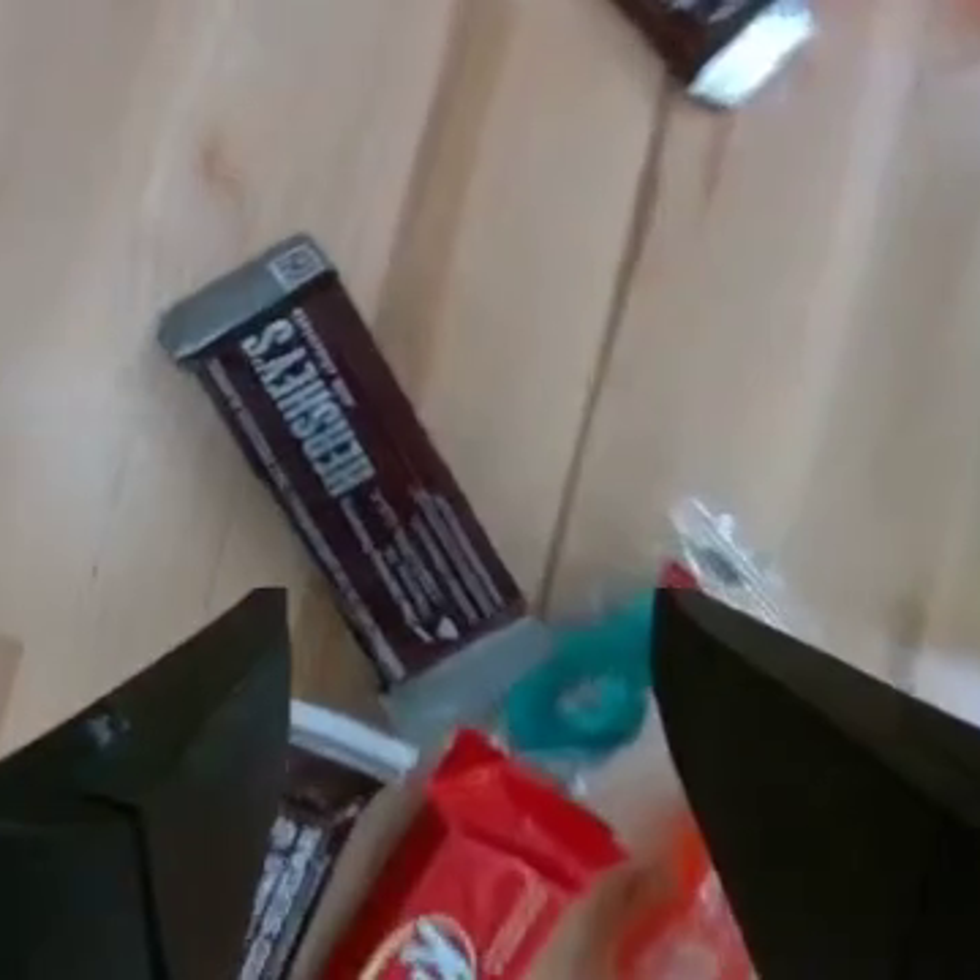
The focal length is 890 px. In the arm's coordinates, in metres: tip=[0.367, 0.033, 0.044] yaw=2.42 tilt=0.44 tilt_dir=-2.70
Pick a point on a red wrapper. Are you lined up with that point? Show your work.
Red wrapper: pixel (472, 850)
Where the gripper would land: (424, 603)
Offset right in the image ≈ 0.009 m
Offset up in the image ≈ -0.043 m
Image right, in the arm's axes = (cos(yaw), sin(yaw)) = (cos(2.42), sin(2.42)) = (-0.751, 0.661)
Image up, in the arm's axes = (-sin(yaw), cos(yaw)) = (-0.661, -0.751)
Move = offset right × image right + offset up × image up = 0.009 × (-0.751, 0.661) + (-0.043) × (-0.661, -0.751) = (0.022, 0.038) m
New position = tip + move = (0.367, 0.033) + (0.022, 0.038) = (0.389, 0.071) m
Length of the move = √(0.022² + 0.038²) = 0.044 m
Lined up (within 0.02 m)? 0.044 ≥ 0.02, so no
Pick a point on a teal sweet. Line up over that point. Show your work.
Teal sweet: pixel (594, 679)
Where the gripper would land: (424, 603)
Offset right in the image ≈ 0.033 m
Offset up in the image ≈ -0.015 m
Image right, in the arm's axes = (cos(yaw), sin(yaw)) = (cos(2.42), sin(2.42)) = (-0.751, 0.661)
Image up, in the arm's axes = (-sin(yaw), cos(yaw)) = (-0.661, -0.751)
Move = offset right × image right + offset up × image up = 0.033 × (-0.751, 0.661) + (-0.015) × (-0.661, -0.751) = (-0.015, 0.033) m
New position = tip + move = (0.367, 0.033) + (-0.015, 0.033) = (0.352, 0.066) m
Length of the move = √((-0.015)² + 0.033²) = 0.036 m
Lined up to begin with (within 0.02 m)? 0.036 ≥ 0.02, so no
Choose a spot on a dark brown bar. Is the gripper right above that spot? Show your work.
Dark brown bar: pixel (349, 496)
Where the gripper would land: (424, 603)
Offset right in the image ≈ -0.014 m
Offset up in the image ≈ 0.019 m
Image right, in the arm's axes = (cos(yaw), sin(yaw)) = (cos(2.42), sin(2.42)) = (-0.751, 0.661)
Image up, in the arm's axes = (-sin(yaw), cos(yaw)) = (-0.661, -0.751)
Move = offset right × image right + offset up × image up = -0.014 × (-0.751, 0.661) + 0.019 × (-0.661, -0.751) = (-0.002, -0.024) m
New position = tip + move = (0.367, 0.033) + (-0.002, -0.024) = (0.365, 0.009) m
Length of the move = √((-0.002)² + (-0.024)²) = 0.024 m
Lined up (within 0.02 m)? 0.024 ≥ 0.02, so no
